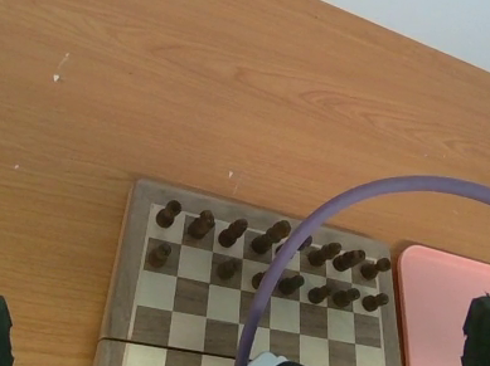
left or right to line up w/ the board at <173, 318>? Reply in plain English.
Left!

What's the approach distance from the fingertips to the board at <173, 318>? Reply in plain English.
Approximately 24.2 centimetres.

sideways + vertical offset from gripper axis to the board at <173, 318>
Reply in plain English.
It's 5.4 centimetres left and 22.9 centimetres down in the gripper's frame.

